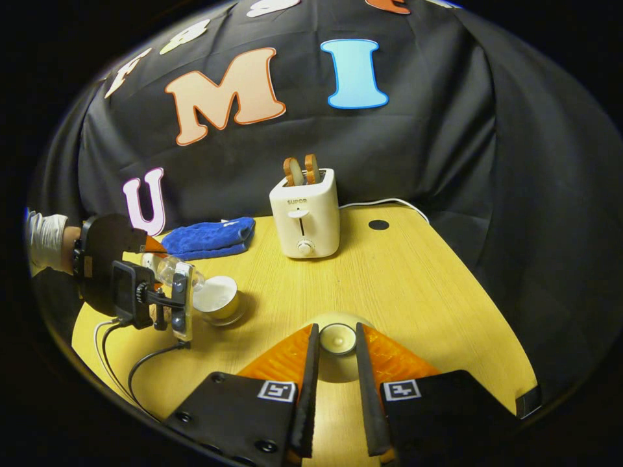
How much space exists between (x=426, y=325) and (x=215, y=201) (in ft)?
2.371

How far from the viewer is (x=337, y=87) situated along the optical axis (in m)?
0.435

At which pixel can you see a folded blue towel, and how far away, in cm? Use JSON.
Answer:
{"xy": [208, 237], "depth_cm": 56.0}

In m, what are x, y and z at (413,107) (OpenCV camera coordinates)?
(0.262, -0.396, 0.422)

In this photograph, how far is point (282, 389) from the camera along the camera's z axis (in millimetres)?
61

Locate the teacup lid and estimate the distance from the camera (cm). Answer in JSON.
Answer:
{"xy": [337, 338], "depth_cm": 12.8}

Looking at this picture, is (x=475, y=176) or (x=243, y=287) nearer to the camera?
(x=243, y=287)

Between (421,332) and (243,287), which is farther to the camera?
(243,287)

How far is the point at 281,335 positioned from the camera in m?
0.276

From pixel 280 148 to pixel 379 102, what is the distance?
318mm

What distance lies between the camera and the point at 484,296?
24.4 cm

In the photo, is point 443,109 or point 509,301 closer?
point 443,109

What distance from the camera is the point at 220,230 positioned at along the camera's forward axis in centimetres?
57.8

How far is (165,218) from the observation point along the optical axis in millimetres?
671

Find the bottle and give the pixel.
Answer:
(169, 269)

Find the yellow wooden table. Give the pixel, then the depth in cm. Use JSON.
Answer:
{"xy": [403, 285], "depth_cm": 32.0}

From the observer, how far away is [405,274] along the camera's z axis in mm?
344

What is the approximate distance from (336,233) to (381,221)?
7.36 inches

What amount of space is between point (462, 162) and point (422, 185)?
0.520 ft

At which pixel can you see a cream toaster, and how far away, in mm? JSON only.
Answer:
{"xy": [305, 214], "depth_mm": 365}

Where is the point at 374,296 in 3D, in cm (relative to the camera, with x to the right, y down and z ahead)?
(10.0, 11.6, 31.5)

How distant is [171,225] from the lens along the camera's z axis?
706mm
